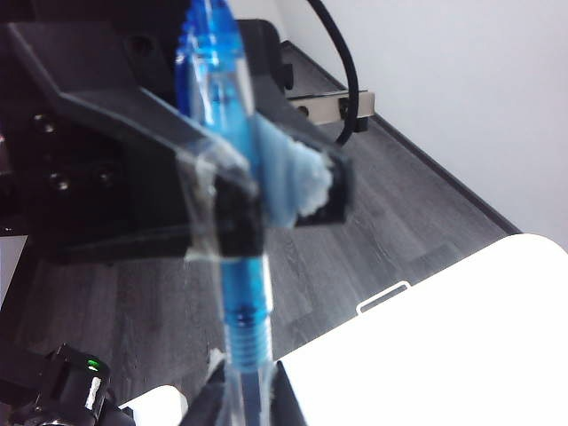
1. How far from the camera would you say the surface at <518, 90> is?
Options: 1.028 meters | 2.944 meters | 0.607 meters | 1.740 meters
1.028 meters
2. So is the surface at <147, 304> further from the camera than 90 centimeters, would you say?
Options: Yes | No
Yes
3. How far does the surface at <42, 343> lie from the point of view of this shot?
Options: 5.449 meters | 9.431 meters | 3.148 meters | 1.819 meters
1.819 meters
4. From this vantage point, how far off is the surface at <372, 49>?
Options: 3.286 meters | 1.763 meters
1.763 meters
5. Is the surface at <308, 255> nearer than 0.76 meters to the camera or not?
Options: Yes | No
No
